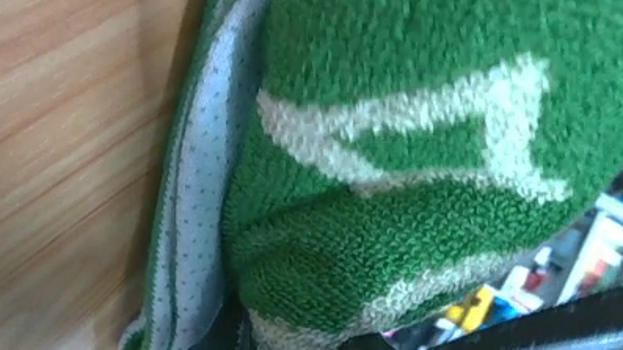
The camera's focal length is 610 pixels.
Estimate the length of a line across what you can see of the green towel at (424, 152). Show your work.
Actual span ≈ 5.3 cm
Edge pixels: (266, 48), (551, 235)
Span in pixels = √((551 - 266)² + (235 - 48)²) = 341 px
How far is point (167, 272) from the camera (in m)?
0.113
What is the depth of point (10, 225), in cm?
8.1
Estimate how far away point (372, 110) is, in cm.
8.8
